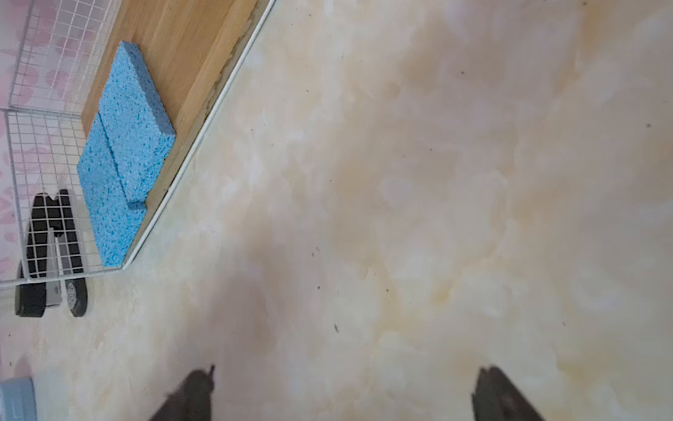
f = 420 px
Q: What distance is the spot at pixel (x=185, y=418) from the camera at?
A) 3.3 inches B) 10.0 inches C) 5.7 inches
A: A
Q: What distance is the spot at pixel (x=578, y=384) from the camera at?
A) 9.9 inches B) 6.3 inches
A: B
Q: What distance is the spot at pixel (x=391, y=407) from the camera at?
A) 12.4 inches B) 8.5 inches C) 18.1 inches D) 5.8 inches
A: B
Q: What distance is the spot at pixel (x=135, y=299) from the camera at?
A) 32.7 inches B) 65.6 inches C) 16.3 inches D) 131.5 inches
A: C
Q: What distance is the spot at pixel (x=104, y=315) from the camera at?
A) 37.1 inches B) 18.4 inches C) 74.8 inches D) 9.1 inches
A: B
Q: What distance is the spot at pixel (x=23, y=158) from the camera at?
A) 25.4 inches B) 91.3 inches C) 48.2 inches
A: A
